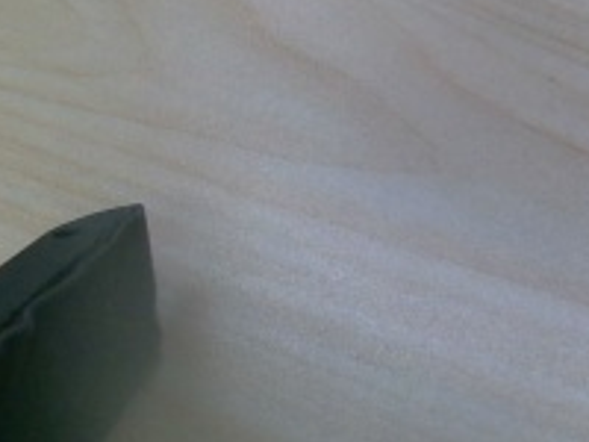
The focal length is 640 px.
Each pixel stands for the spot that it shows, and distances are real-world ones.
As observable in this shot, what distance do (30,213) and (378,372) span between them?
0.080 meters

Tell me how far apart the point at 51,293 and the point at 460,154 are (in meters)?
0.084

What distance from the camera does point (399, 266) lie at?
4.87 inches

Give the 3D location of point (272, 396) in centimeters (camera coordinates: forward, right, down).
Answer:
(12.0, -0.3, 3.1)

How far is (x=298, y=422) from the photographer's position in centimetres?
11.7

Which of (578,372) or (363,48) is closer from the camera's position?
(578,372)

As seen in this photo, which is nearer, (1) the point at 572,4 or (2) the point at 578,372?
(2) the point at 578,372

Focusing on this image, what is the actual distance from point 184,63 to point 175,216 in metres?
0.038

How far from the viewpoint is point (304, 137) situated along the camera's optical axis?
5.46 inches

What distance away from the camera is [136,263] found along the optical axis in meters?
0.093

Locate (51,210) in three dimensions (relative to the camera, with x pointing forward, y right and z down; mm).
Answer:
(145, -50, -2)

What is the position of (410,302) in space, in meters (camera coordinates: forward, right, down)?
(0.121, 0.022, 0.015)

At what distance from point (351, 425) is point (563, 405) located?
1.48 inches

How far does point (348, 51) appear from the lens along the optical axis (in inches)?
5.70

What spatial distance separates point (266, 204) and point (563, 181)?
0.200 ft

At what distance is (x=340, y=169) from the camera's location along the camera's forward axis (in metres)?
0.134

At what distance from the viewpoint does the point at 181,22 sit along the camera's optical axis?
0.157 meters

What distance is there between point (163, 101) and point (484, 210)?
7.5 centimetres

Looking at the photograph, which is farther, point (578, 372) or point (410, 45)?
point (410, 45)

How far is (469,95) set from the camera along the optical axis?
5.31 inches

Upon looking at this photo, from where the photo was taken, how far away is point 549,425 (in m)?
0.108
